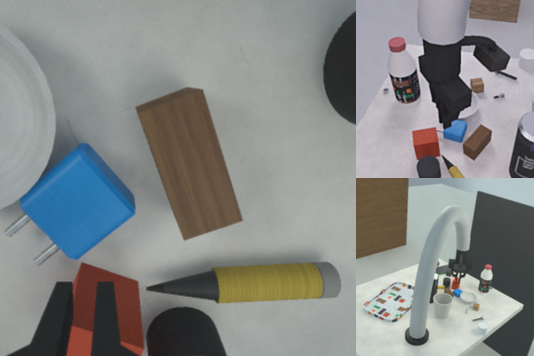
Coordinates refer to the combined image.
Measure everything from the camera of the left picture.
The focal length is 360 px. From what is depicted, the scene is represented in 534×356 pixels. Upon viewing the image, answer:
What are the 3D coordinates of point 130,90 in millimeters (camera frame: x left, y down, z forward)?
(22, -39, 157)

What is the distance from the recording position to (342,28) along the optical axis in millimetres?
156

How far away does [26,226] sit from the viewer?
0.166 metres

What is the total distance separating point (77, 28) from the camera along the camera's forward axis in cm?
14.6

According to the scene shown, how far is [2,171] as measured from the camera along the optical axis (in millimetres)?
148

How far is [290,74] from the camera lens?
6.54 inches

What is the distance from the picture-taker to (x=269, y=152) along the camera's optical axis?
175 mm

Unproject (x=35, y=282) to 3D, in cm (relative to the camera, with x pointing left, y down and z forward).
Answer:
(7.3, 5.4, 17.4)

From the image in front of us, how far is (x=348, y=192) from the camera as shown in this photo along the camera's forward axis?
0.611ft

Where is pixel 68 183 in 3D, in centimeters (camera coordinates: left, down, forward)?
(4.4, 0.2, 14.0)

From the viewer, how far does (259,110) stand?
16.8 cm

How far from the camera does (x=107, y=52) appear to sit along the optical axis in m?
0.151
